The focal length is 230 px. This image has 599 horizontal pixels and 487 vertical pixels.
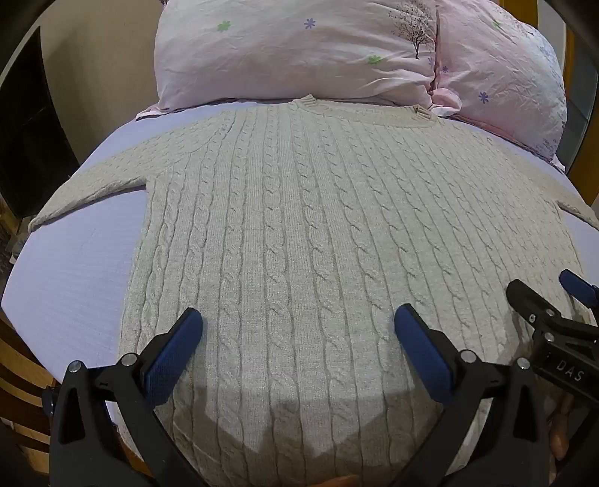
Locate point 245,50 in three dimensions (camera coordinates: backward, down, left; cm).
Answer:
(-23.9, -28.1, 8.0)

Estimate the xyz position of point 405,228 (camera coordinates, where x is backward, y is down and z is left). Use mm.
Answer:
(-136, -10, -66)

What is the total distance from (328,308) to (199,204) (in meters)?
0.111

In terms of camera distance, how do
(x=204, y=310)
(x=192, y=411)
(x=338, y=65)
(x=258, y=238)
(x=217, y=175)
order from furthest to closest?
(x=338, y=65) > (x=217, y=175) > (x=258, y=238) > (x=204, y=310) > (x=192, y=411)

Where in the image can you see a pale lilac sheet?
(75, 270)

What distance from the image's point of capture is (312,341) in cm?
9.6

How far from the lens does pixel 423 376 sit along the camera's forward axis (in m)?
0.069

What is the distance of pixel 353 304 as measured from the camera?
10.7 centimetres

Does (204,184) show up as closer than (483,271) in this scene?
No

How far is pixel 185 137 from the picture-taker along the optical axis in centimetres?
22.8

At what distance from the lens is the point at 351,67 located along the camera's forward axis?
0.261 m

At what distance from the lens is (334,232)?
0.134 meters

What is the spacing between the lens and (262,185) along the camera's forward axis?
16.1 cm

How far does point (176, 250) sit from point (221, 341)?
0.063m

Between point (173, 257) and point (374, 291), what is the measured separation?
0.113 metres

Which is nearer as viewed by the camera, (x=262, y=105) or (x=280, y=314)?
(x=280, y=314)

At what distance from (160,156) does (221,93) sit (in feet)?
0.563

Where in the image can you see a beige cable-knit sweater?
(300, 210)

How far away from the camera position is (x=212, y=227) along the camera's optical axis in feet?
0.448
